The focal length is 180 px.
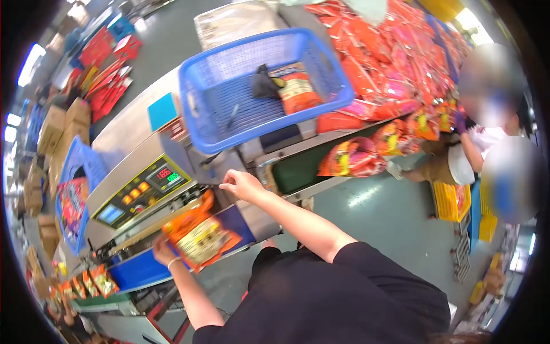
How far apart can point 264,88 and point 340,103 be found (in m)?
0.318

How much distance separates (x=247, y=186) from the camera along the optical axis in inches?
17.63

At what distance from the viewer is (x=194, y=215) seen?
497 mm

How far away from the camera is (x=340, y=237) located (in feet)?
1.050

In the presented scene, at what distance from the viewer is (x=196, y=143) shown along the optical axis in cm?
51.0

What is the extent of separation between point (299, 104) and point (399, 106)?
477mm

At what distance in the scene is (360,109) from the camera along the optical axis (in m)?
0.631

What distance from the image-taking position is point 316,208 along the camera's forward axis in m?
1.380

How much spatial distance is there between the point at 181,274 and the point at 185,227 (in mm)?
151

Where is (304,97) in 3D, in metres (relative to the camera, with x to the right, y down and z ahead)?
(0.125, -0.311, 0.658)

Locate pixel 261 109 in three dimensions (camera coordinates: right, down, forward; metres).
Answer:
(-0.051, -0.274, 0.709)

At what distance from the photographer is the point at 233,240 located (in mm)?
500

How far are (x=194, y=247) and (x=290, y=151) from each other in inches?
18.64

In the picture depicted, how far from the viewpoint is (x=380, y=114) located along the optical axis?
24.32 inches

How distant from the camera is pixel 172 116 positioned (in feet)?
2.014

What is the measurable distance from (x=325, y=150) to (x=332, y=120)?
0.132 meters

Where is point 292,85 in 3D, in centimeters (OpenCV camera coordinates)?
(7.6, -36.6, 66.1)
